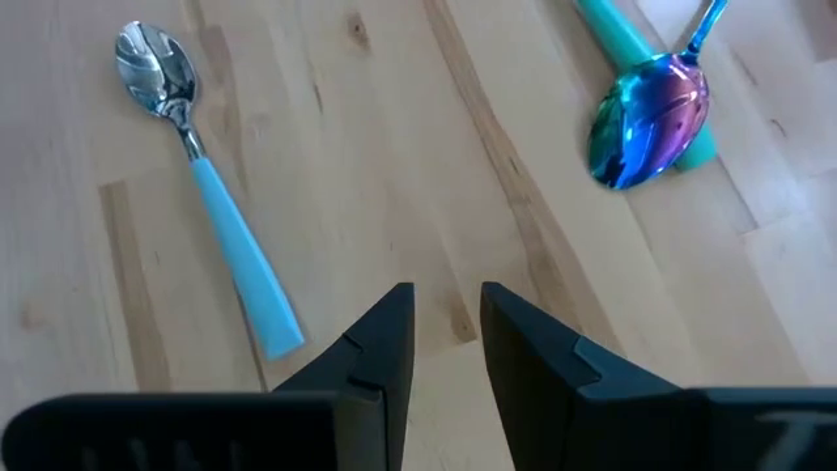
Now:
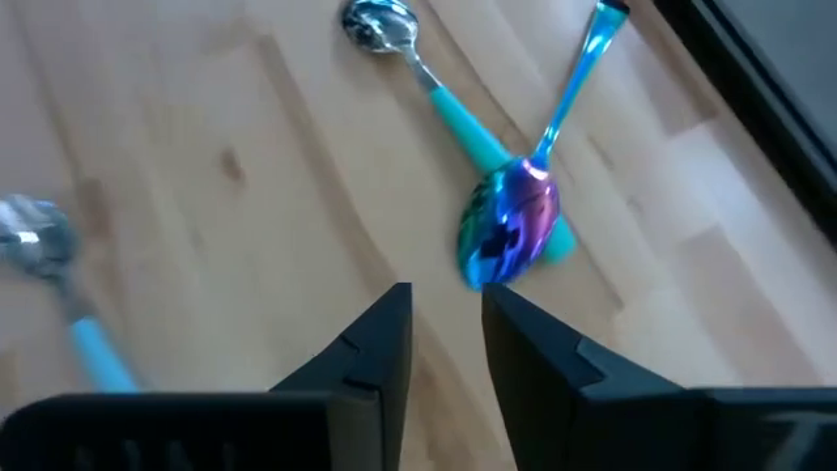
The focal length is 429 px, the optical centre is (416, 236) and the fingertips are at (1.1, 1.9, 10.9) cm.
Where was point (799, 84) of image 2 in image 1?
out of view
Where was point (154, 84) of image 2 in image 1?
out of view
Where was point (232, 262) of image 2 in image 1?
[355, 129]
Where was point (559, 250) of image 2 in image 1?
[697, 158]
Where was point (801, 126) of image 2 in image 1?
out of view
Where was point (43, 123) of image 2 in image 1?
out of view
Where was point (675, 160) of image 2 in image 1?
[823, 87]
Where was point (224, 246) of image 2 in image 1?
[347, 112]
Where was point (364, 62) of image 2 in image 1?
out of view
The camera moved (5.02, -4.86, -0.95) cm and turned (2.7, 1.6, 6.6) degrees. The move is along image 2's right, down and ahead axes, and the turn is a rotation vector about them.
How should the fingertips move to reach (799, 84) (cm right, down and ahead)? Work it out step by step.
Same point in image 1: out of view, so can't triangulate
Estimated depth: about 24.2 cm
Right of the camera: about 21.9 cm
Down from the camera: about -8.7 cm
Offset = (right, down, depth) - fingertips = (21.9, -8.7, 24.2) - (1.1, 1.9, 10.9) = (20.8, -10.6, 13.3) cm
If I closed now, would that point be between the fingertips? no
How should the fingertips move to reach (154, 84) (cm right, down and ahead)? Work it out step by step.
Same point in image 1: out of view, so can't triangulate
Estimated depth: about 22.7 cm
Right of the camera = (x - centre x) * depth / focal length = (154 - 416) * 22.7 / 429 = -13.9 cm
Down from the camera = (y - centre y) * depth / focal length = (84 - 236) * 22.7 / 429 = -8.0 cm
Offset = (right, down, depth) - fingertips = (-13.9, -8.0, 22.7) - (1.1, 1.9, 10.9) = (-15.0, -9.9, 11.8) cm
If I closed now, would that point be between the fingertips? no
